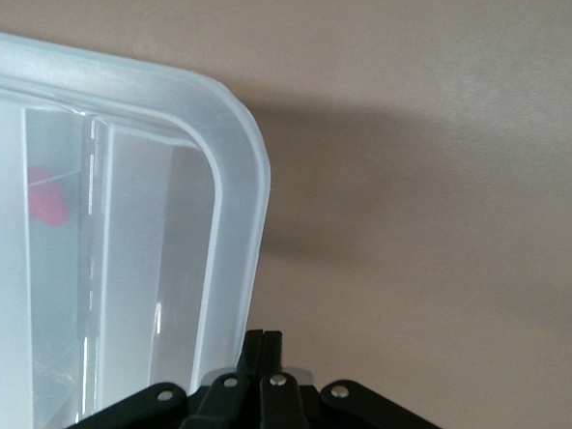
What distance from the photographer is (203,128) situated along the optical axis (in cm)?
13.9

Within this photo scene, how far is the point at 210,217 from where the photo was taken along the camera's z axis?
258mm

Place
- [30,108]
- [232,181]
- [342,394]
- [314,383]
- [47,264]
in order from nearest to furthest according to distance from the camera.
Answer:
[342,394]
[232,181]
[30,108]
[47,264]
[314,383]

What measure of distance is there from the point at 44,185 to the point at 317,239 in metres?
0.20

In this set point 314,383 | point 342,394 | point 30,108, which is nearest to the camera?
point 342,394

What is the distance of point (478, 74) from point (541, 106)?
43 millimetres

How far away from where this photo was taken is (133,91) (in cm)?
13.9

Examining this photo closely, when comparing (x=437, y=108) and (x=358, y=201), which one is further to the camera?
(x=358, y=201)

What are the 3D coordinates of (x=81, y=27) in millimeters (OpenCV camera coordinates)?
(-169, -155, 308)

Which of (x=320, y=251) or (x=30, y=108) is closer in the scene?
(x=30, y=108)

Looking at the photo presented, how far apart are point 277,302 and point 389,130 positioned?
165 mm

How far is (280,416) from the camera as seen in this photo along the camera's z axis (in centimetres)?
9.3

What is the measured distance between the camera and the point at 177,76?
13.6 cm

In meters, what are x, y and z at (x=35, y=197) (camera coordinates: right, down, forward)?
(-0.167, -0.011, 0.248)

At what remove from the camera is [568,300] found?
0.820ft

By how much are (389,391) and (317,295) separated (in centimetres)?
10.1

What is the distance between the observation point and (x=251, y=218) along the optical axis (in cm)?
14.5

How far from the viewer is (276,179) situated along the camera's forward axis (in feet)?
0.95

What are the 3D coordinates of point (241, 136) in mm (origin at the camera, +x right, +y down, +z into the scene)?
(-17, -29, 138)

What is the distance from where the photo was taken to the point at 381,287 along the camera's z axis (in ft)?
0.94

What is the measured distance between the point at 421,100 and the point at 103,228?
241mm

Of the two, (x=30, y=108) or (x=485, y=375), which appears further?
(x=485, y=375)

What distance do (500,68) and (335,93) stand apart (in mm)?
104
